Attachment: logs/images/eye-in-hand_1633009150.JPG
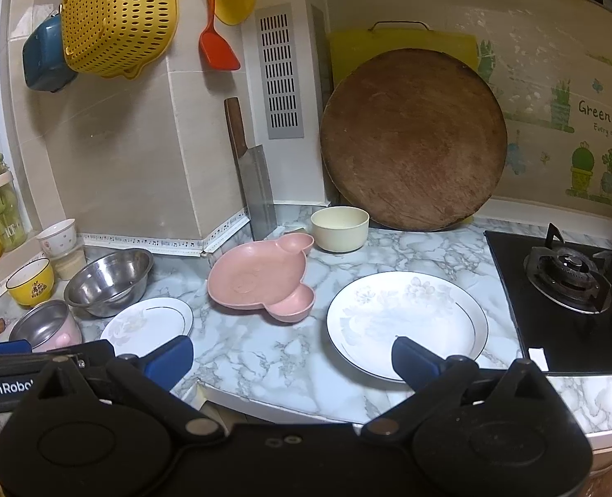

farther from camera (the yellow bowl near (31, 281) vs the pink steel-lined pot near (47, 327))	The yellow bowl
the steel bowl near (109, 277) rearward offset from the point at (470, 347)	200 millimetres
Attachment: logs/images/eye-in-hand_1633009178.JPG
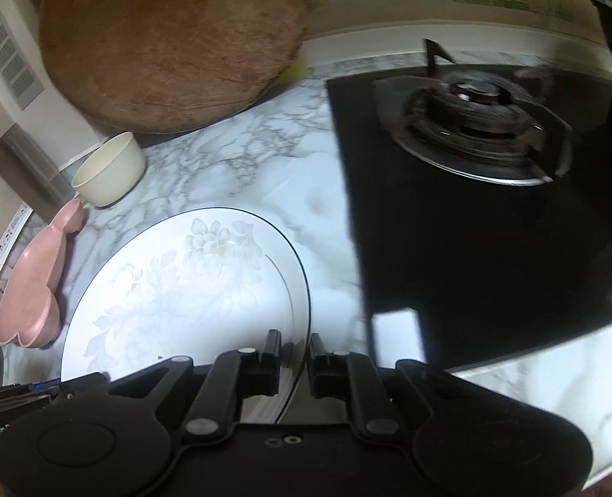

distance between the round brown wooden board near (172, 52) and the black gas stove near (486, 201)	381 millimetres
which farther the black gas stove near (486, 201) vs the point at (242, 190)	The point at (242, 190)
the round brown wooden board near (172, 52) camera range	304 millimetres
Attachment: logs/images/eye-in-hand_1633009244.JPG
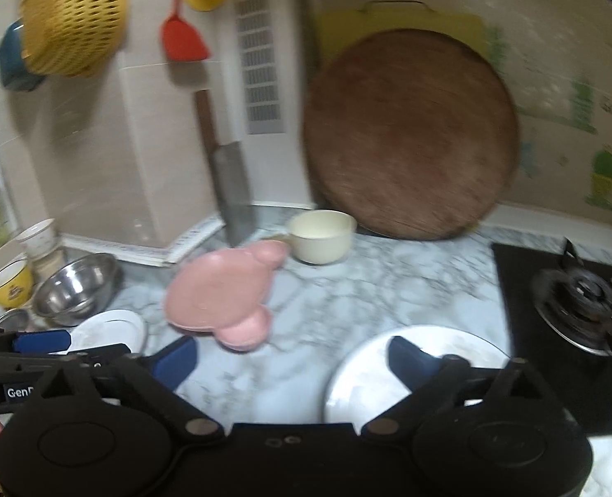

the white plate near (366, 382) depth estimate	279 millimetres
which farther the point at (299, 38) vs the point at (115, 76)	The point at (299, 38)
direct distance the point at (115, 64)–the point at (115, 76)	18 millimetres
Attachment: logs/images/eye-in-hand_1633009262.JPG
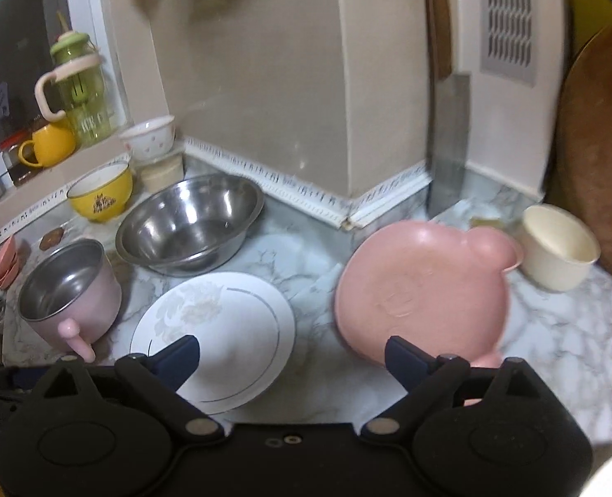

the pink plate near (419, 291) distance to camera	281 millimetres
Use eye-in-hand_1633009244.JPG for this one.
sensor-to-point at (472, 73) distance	356 millimetres
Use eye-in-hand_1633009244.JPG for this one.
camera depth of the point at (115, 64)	296 millimetres
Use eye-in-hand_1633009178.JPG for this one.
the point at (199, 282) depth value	188 millimetres
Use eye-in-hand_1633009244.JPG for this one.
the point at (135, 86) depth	328 millimetres
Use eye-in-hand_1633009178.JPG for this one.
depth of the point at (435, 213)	202 millimetres
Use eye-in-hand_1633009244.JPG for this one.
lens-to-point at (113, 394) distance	71 millimetres
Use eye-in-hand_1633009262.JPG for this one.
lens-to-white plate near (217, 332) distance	262 millimetres
